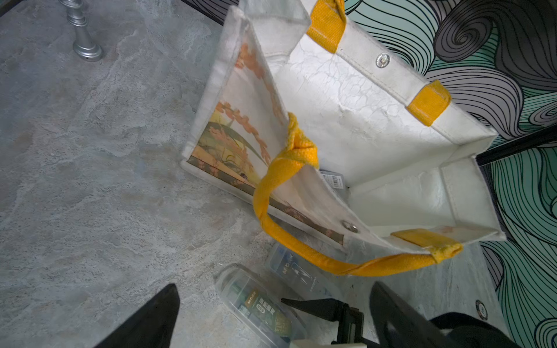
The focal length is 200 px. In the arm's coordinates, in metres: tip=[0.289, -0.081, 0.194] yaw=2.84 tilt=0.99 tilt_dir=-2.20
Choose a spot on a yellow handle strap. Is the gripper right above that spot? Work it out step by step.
Yellow handle strap: at (298, 155)
Going straight down, the gripper lands at: (210, 282)
Gap right in the image ≈ 0.010 m
Gap up in the image ≈ 0.066 m
Image right, in the arm's axes = (cos(yaw), sin(yaw)) = (cos(2.84), sin(2.84)) = (-0.955, 0.297)
Image up, in the arm's axes = (-sin(yaw), cos(yaw)) = (-0.297, -0.955)
Move = gap right × image right + gap up × image up = 0.010 × (-0.955, 0.297) + 0.066 × (-0.297, -0.955) = (-0.029, -0.060) m
Goal = tip + move = (0.289, -0.081) + (-0.029, -0.060) = (0.260, -0.141) m
Distance to move = √((-0.029)² + (-0.060)²) = 0.067 m
Lined up (within 0.02 m)? 0.067 ≥ 0.02, so no
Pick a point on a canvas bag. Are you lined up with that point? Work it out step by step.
Canvas bag: at (391, 134)
Going straight down, the gripper lands at: (210, 282)
Gap right in the image ≈ 0.181 m
Gap up in the image ≈ 0.161 m
Image right, in the arm's axes = (cos(yaw), sin(yaw)) = (cos(2.84), sin(2.84)) = (-0.955, 0.297)
Image up, in the arm's axes = (-sin(yaw), cos(yaw)) = (-0.297, -0.955)
Move = gap right × image right + gap up × image up = 0.181 × (-0.955, 0.297) + 0.161 × (-0.297, -0.955) = (-0.221, -0.100) m
Goal = tip + move = (0.289, -0.081) + (-0.221, -0.100) = (0.068, -0.181) m
Distance to move = √((-0.221)² + (-0.100)²) = 0.243 m
Lined up (within 0.02 m)? 0.243 ≥ 0.02, so no
